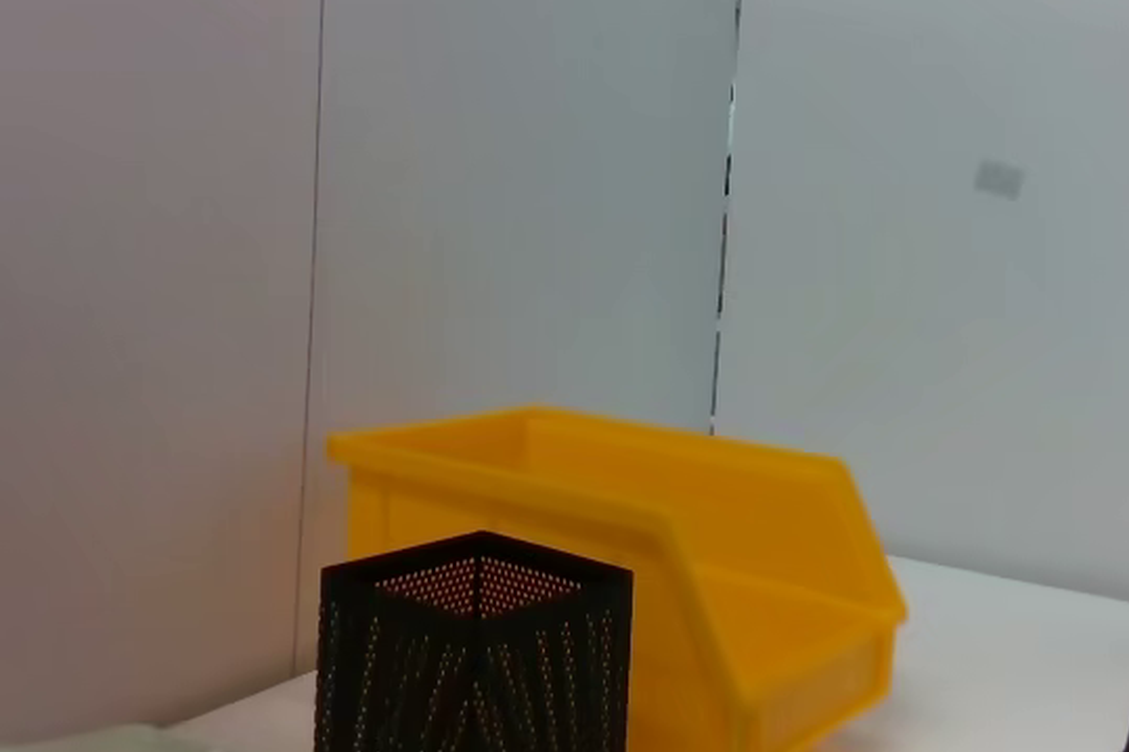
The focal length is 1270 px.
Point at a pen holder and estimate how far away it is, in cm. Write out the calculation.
Location: (472, 665)
Edge pixels: (319, 656), (629, 665)
Size in the image = sqrt((629 - 319)^2 + (665 - 656)^2) = 310 px
Physical size ≈ 9.6 cm
Distance from the camera = focal length * physical size / size in the image = 1270 * 9.6 / 310 = 39.3 cm
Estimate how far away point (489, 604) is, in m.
0.45
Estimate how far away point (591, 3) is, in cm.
78.5
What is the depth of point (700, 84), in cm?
90.6
